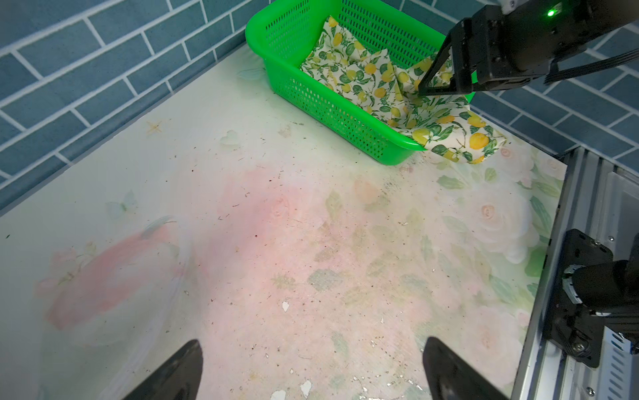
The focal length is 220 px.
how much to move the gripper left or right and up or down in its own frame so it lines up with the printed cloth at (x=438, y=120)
right by 18.6 centimeters, up by 5.7 centimeters
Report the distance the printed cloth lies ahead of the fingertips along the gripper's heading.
28.2 centimeters
